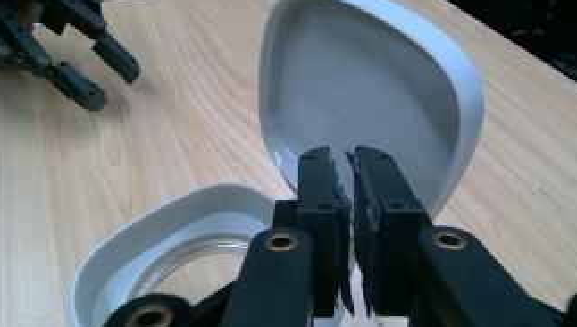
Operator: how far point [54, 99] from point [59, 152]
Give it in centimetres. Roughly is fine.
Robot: 7
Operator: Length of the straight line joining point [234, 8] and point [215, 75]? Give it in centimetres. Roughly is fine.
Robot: 14
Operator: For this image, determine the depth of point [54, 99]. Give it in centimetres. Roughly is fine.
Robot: 34
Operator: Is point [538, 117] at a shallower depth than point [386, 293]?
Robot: Nope.
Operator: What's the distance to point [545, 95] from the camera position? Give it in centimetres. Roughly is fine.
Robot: 39
